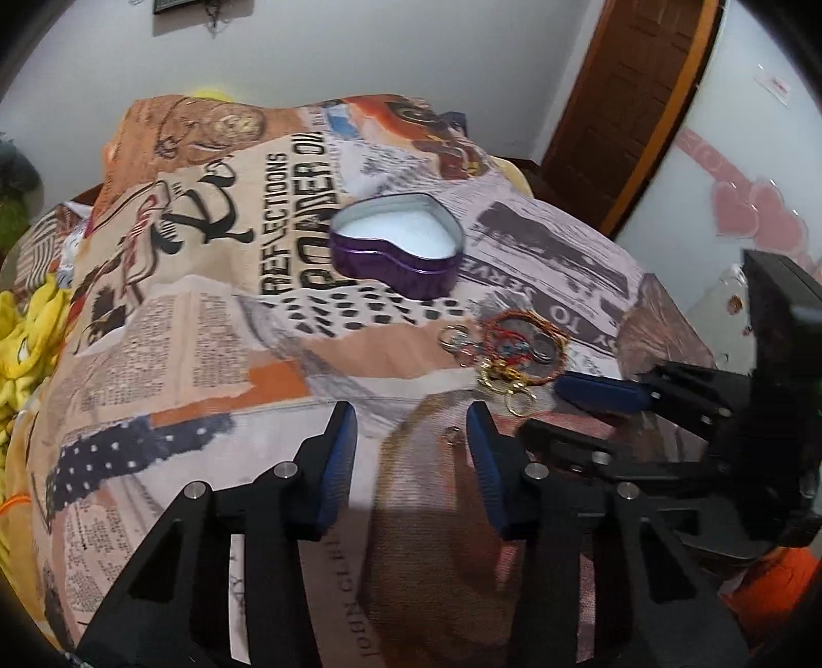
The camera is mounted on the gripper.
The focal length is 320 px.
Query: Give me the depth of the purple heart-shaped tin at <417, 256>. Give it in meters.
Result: 0.197 meters
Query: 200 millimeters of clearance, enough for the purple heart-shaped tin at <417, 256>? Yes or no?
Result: yes
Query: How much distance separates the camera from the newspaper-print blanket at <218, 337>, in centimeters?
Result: 13.9 centimeters
